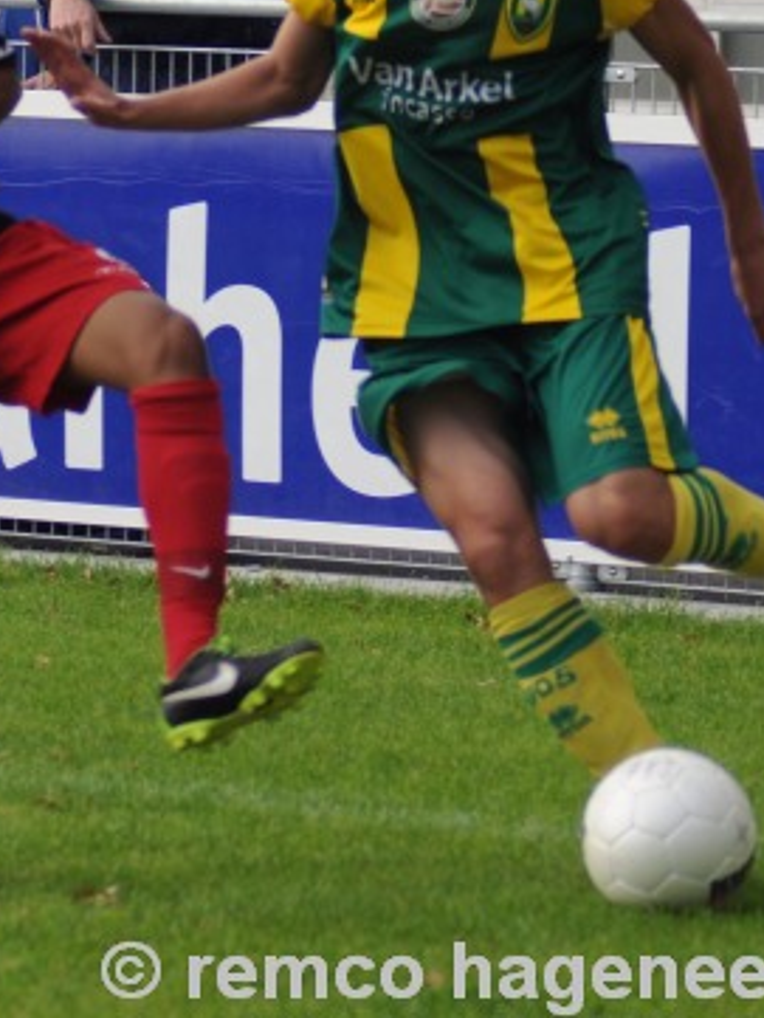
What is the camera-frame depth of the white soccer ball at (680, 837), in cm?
1185.9
